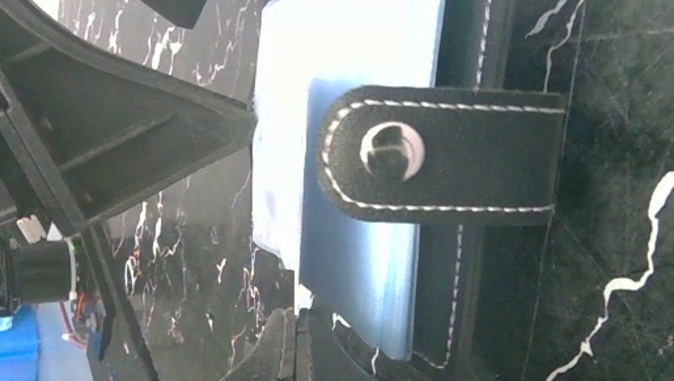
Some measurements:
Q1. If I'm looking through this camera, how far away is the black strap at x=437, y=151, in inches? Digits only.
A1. 4

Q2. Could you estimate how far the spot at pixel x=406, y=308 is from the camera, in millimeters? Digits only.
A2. 125

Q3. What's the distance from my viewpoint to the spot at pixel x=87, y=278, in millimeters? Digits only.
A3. 538

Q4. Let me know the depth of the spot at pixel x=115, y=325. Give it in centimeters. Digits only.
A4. 47

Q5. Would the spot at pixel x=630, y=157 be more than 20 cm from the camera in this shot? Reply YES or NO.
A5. NO

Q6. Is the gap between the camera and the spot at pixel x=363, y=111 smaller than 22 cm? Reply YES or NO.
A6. YES

